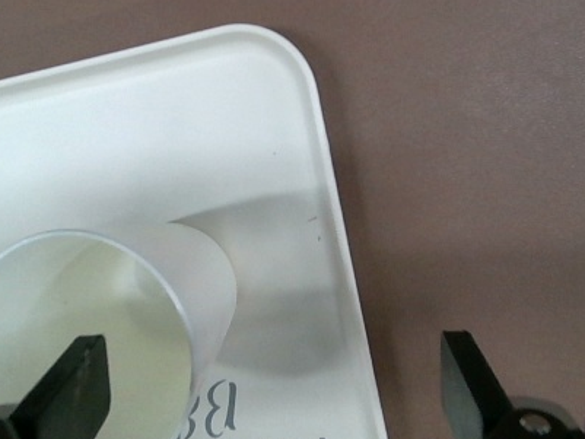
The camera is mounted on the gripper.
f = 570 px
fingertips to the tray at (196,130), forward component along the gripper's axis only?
approx. 8.8 cm
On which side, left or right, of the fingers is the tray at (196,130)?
left
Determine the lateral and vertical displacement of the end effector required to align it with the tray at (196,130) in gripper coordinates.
3.8 cm to the left and 5.3 cm up
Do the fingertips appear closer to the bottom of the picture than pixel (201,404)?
no
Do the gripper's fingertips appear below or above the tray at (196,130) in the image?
below
